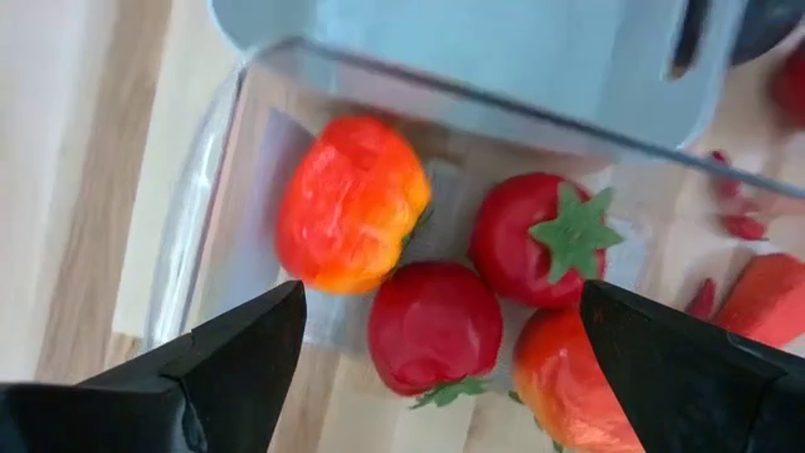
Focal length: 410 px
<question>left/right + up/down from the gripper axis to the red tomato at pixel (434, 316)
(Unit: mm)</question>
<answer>It's 2 millimetres right and 38 millimetres down.</answer>
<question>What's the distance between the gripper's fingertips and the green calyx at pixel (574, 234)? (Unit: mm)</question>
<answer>89 millimetres from the fingertips.</answer>
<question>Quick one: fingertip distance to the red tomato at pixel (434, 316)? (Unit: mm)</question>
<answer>It's 67 millimetres.</answer>
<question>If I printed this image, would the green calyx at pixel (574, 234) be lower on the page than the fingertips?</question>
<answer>No.</answer>
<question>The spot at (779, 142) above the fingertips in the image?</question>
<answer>Yes.</answer>
